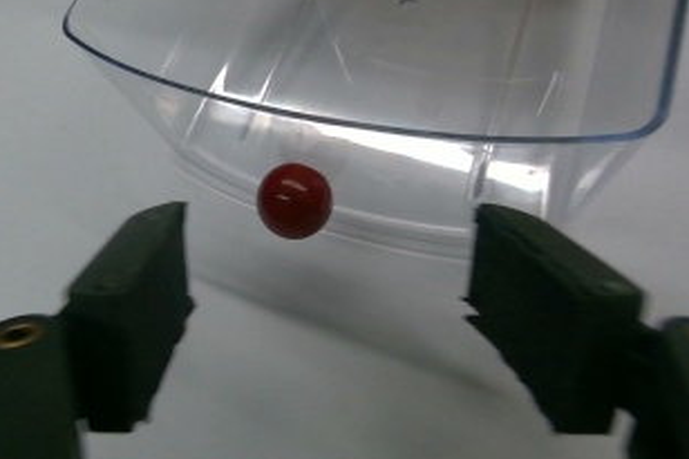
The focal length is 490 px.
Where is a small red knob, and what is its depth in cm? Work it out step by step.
Location: (294, 200)
Edges: (258, 201), (332, 201)
Span in the image = 332 - 258 = 74 px
Real span ≈ 1.6 cm
Depth = focal length · real span / span in the image = 490 · 1.6 / 74 = 10.6 cm
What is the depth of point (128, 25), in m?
0.21
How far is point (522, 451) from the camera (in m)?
0.10
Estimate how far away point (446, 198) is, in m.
0.14
